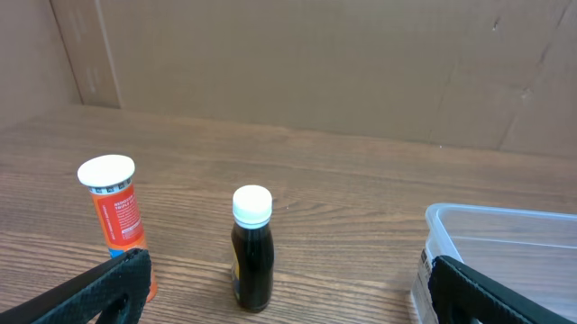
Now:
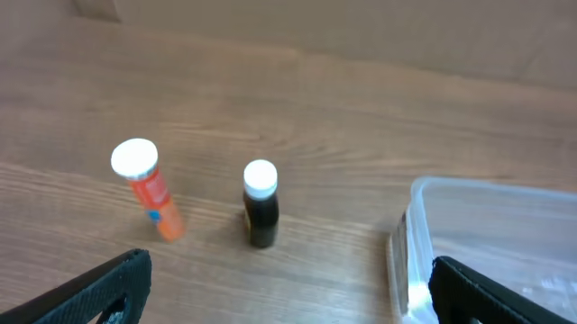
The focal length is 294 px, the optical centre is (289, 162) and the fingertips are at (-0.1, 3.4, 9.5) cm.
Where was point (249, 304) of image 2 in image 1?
out of view
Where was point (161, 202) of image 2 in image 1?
[131, 239]
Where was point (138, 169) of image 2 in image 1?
[109, 179]
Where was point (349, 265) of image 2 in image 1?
out of view
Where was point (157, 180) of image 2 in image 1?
[130, 201]
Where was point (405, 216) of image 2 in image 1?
[425, 253]
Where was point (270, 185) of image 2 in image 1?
[263, 211]
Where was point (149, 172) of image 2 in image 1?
[121, 185]
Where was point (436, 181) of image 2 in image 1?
[452, 207]
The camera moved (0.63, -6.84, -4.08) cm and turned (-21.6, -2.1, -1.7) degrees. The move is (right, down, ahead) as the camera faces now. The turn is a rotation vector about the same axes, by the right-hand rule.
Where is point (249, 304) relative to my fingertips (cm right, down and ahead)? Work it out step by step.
Match in image 1: out of view, so can't triangulate
Depth ≈ 29.1 cm
Right of the camera ≈ -4.0 cm
Down from the camera ≈ 14.2 cm
From the fingertips = (right, down, depth) - fingertips = (-4.0, 14.2, 29.1) - (-0.1, 3.4, 9.5) = (-3.9, 10.8, 19.6) cm
Would closing now pinch that exact spot? no
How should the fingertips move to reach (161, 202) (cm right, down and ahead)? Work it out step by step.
Match in image 1: (131, 239)
Lens distortion: small
Without the rotation = (131, 239) rotated by (21.6, 2.1, 1.7) degrees = (148, 122)
Shift in y = 122 - 202 = -80 px
Pixels from centre = 122 - 162 = -40 px
Depth = (focal length × move down - pixels from centre × move ahead) / shift = (294 × (-6.84) - (-40) × (-4.08)) / (-80) = (-2010.96 - 163.2) / (-80) = -2174.16 / (-80) = 27.2 cm
Right of the camera = (x - centre x) × depth / focal length = (161 - 289) × 27.2 / 294 = -11.8 cm
Down from the camera = (y - centre y) × depth / focal length = (202 - 162) × 27.2 / 294 = 3.7 cm
From the fingertips = (right, down, depth) - fingertips = (-11.8, 3.7, 27.2) - (-0.1, 3.4, 9.5) = (-11.7, 0.3, 17.7) cm
Would closing now pinch that exact spot? no
